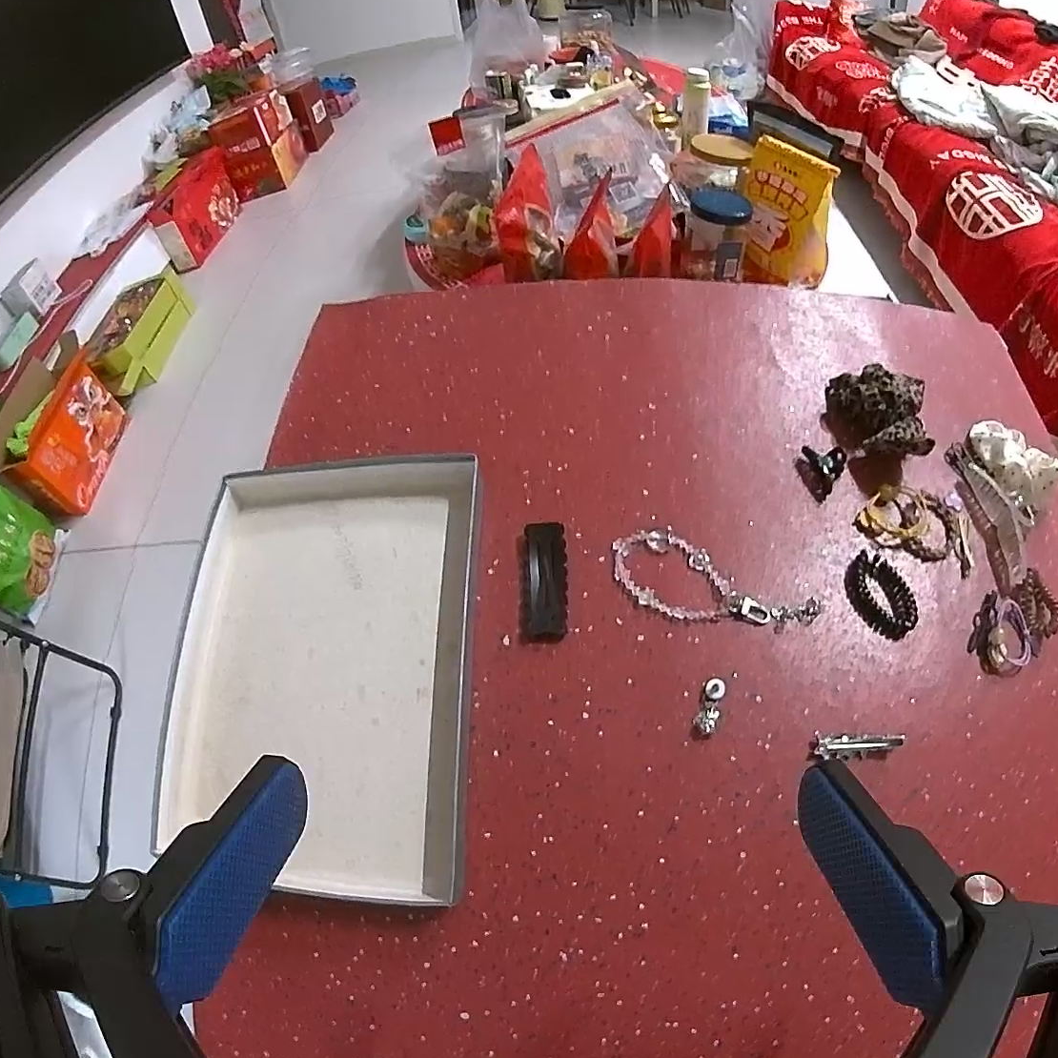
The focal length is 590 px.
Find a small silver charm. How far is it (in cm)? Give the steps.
Location: (709, 706)
Edges: (701, 737), (719, 677)
Span in pixels = √((719 − 701)² + (737 − 677)²) = 63 px
Real span ≈ 3.8 cm
Distance from the camera = focal length × real span / span in pixels = 590 × 3.8 / 63 = 35.6 cm
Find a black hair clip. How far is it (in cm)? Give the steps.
Location: (544, 582)
Edges: (543, 521), (543, 642)
Span in pixels = 642 − 521 = 121 px
Real span ≈ 8.3 cm
Distance from the camera = focal length × real span / span in pixels = 590 × 8.3 / 121 = 40.5 cm
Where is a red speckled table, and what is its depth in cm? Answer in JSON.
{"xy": [638, 398], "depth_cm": 45.3}
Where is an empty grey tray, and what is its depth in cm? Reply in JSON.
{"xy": [198, 664], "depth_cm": 36.9}
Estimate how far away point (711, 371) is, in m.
0.461
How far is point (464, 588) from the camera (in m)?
0.355
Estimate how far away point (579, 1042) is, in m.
0.268
